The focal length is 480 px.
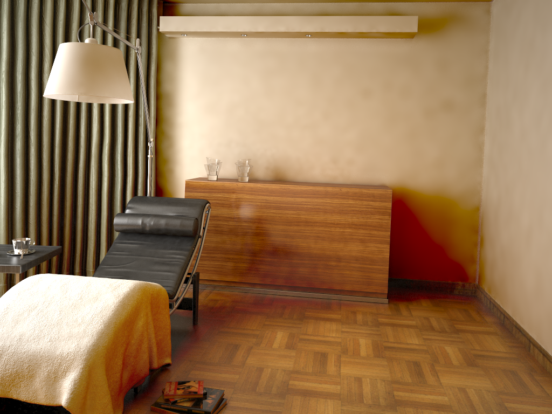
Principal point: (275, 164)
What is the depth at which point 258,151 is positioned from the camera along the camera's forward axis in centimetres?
428

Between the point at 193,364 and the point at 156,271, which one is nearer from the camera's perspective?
the point at 193,364

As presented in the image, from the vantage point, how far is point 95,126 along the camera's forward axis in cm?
391

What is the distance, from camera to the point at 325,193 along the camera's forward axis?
377 cm

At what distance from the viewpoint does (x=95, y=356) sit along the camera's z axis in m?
1.87

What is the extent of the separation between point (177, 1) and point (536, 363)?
386cm

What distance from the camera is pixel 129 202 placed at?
134 inches

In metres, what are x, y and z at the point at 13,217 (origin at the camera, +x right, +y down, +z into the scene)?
(-1.96, 0.40, 3.55)

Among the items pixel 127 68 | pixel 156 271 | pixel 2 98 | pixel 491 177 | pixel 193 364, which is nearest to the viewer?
pixel 193 364

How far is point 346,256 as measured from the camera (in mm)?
3764

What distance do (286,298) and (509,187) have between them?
6.09ft

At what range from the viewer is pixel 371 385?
7.96 ft

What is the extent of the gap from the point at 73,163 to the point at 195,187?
0.99m

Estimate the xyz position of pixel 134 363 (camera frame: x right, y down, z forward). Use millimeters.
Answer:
(-650, 914, 2188)

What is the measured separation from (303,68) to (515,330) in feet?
8.51

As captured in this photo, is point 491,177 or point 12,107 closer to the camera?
point 12,107

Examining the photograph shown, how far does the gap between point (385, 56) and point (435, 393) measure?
2.71 meters

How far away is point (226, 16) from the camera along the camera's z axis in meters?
4.05

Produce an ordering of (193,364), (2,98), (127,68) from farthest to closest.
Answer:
(127,68)
(2,98)
(193,364)

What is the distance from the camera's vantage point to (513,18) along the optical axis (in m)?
3.44

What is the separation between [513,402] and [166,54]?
3.69 metres

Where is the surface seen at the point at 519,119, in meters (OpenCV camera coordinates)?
(1.66, -0.30, 3.24)

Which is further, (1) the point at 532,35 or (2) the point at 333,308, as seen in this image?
(2) the point at 333,308
